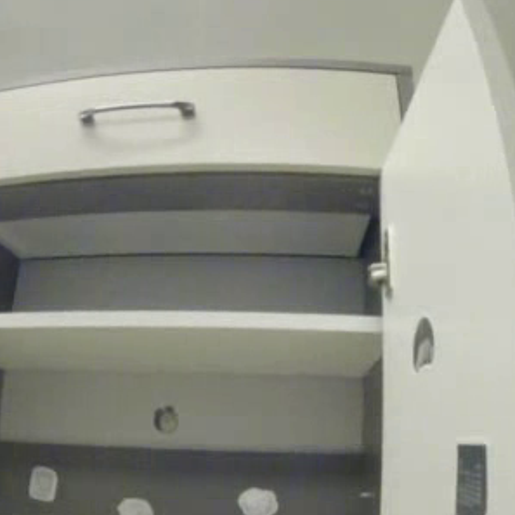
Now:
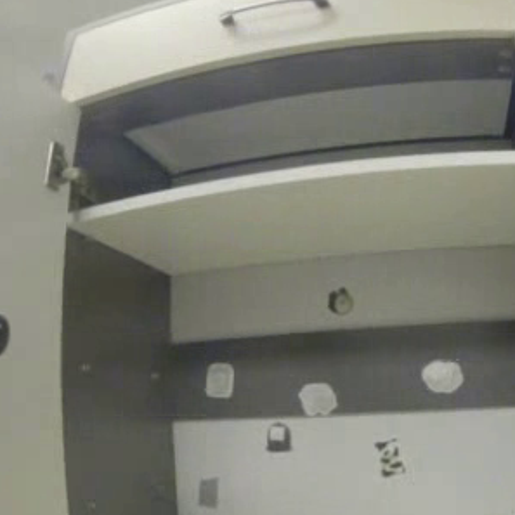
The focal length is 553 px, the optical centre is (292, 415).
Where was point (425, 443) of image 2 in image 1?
out of view
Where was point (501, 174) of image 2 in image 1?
[332, 336]
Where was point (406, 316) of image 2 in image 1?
[229, 442]
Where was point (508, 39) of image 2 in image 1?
[372, 179]
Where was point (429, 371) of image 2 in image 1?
[245, 498]
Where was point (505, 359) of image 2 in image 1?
[320, 492]
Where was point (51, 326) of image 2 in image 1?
out of view
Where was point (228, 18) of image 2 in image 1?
[88, 117]
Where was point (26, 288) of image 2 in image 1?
out of view
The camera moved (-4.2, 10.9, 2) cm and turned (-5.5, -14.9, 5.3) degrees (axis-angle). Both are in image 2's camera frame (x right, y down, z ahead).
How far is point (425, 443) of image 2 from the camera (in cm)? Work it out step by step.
Same point in image 1: out of view, so can't triangulate
Depth by eye ≈ 69.4 cm
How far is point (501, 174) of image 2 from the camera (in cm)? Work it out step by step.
Same point in image 1: (332, 336)
Lens distortion: too large to triangulate
Depth by eye ≈ 42.0 cm
